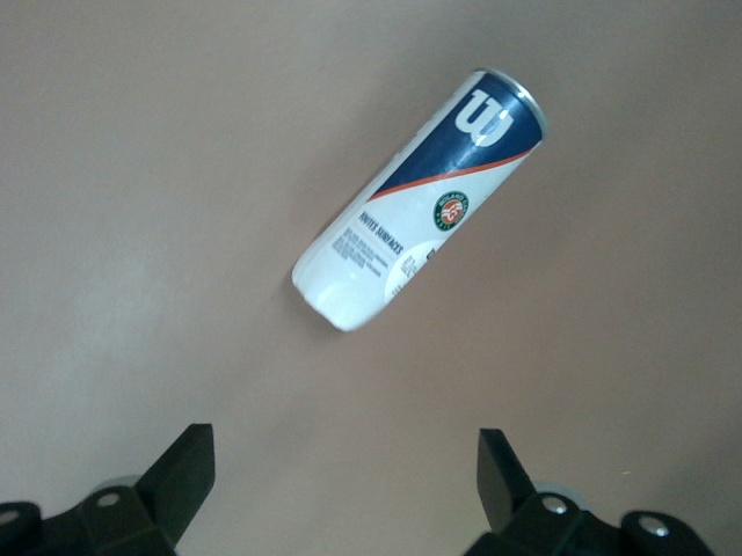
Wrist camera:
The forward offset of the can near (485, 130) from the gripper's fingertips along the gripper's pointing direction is 6.2 inches.
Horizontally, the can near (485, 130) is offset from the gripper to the right.
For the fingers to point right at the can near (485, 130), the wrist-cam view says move up.
